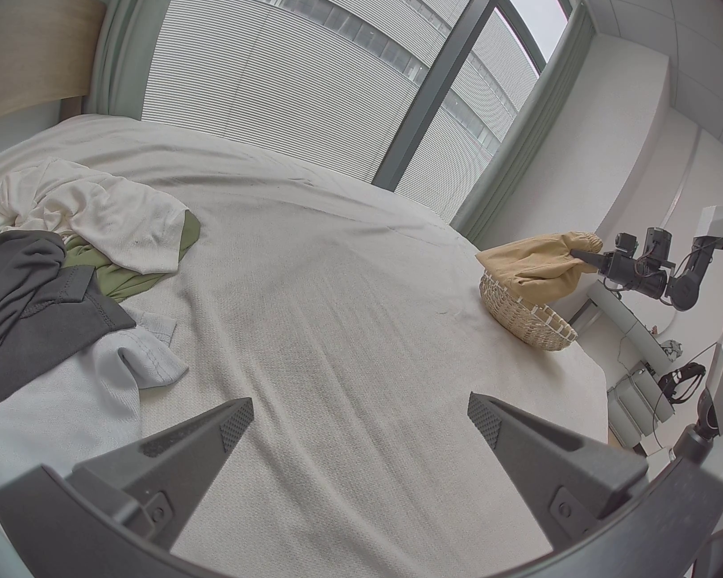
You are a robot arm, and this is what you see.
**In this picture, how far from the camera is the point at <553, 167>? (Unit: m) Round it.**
1.41 m

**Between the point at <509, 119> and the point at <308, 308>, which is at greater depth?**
the point at <509, 119>

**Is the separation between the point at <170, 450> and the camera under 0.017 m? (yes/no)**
no

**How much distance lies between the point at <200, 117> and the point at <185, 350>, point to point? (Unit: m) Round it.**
1.15 m

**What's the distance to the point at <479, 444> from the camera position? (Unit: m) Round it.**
0.21 m

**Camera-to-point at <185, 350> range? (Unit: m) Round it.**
0.16 m

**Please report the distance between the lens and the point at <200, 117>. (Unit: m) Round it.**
0.74 m

